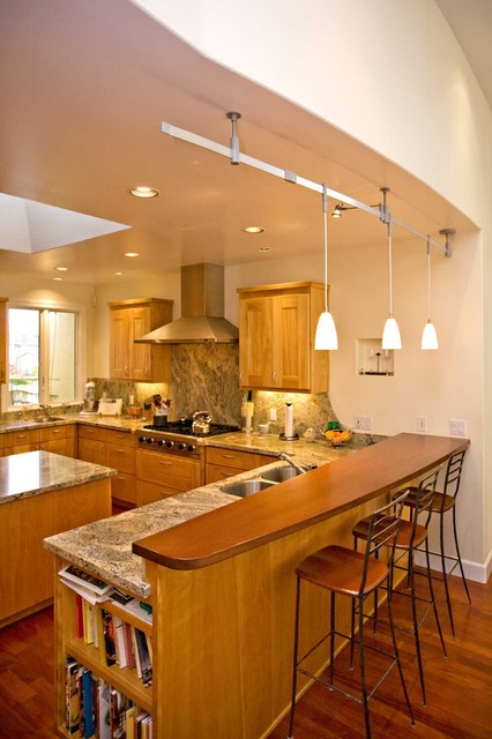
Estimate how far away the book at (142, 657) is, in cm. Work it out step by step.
Opposite edges: (141, 630), (145, 685)
Physical size ≈ 21.1 cm
Size in pixels = √((145 - 141)² + (685 - 630)²) = 55 px
Focal length ≈ 470 px
Depth = focal length × physical size / size in pixels = 470 × 21.1 / 55 = 180.3 cm
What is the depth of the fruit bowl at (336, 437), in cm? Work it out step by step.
Opposite edges: (324, 438), (351, 436)
Physical size ≈ 23.5 cm
Size in pixels = √((351 - 324)² + (438 - 436)²) = 27 px
Depth = focal length × physical size / size in pixels = 470 × 23.5 / 27 = 409.1 cm
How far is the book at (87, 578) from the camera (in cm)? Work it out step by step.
Opposite edges: (61, 569), (110, 591)
Physical size ≈ 22.7 cm
Size in pixels = √((110 - 61)² + (591 - 569)²) = 54 px
Depth = focal length × physical size / size in pixels = 470 × 22.7 / 54 = 197.6 cm
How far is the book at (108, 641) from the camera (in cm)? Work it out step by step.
Opposite edges: (106, 611), (111, 665)
Physical size ≈ 22.8 cm
Size in pixels = √((111 - 106)² + (665 - 611)²) = 54 px
Depth = focal length × physical size / size in pixels = 470 × 22.8 / 54 = 198.4 cm
